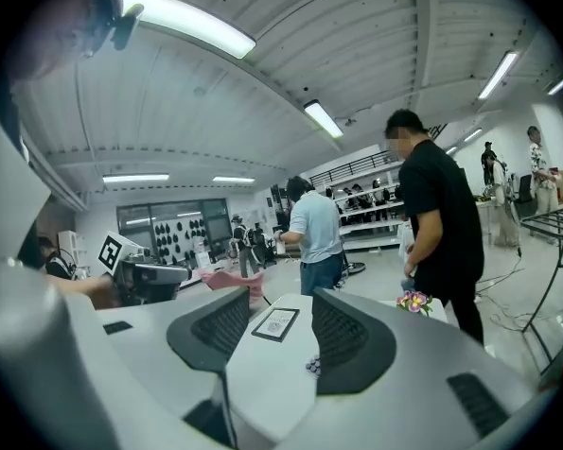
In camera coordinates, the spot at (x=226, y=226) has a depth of 5.27 metres.
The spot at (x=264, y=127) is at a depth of 2.26 metres.
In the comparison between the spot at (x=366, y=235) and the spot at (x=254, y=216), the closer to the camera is the spot at (x=366, y=235).
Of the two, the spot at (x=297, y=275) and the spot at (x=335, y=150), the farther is the spot at (x=335, y=150).
